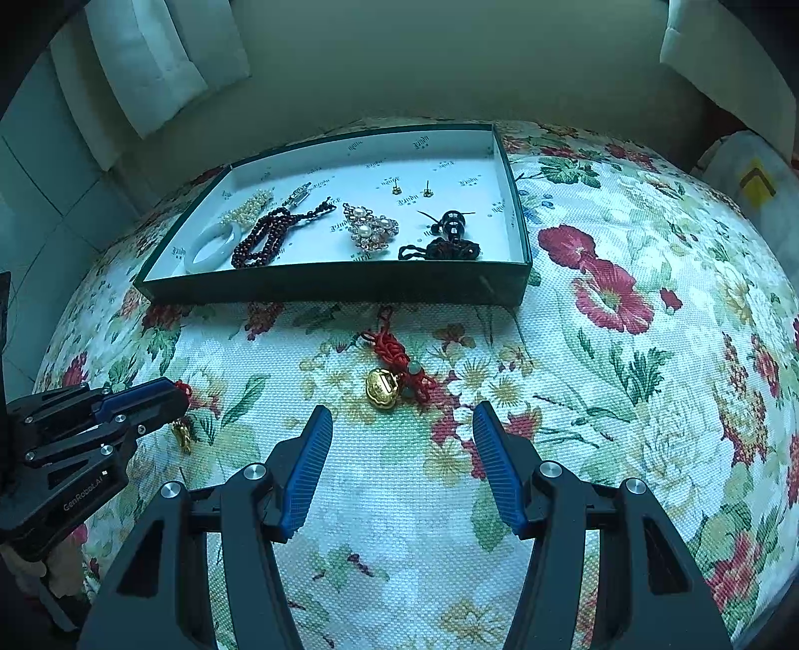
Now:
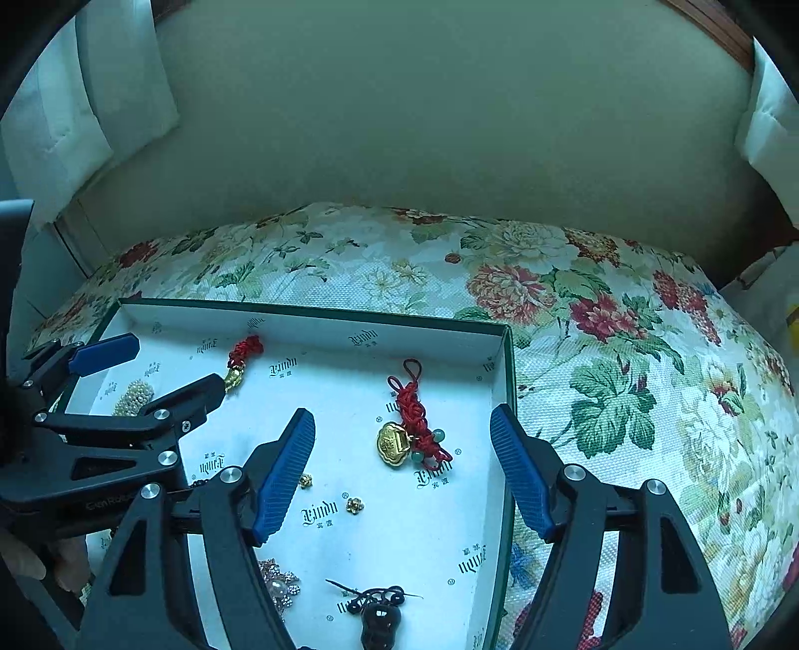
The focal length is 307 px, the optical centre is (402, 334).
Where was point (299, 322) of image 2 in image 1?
[384, 138]
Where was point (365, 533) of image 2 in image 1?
[435, 203]
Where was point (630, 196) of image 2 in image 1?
[589, 105]
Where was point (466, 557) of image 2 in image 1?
[494, 207]
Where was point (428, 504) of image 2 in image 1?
[467, 191]
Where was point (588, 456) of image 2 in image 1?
[555, 183]
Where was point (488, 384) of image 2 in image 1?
[490, 158]
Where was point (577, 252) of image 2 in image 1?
[545, 131]
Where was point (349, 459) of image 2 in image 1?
[420, 182]
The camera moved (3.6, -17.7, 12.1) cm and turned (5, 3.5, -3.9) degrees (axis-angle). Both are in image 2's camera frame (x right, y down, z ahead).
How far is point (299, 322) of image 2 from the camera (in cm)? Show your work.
In image 1: (384, 138)
Lens distortion: too large to triangulate
Depth ≈ 17.0 cm
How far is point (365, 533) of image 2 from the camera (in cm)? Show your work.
In image 1: (435, 203)
Lens distortion: too large to triangulate
Depth ≈ 12.0 cm
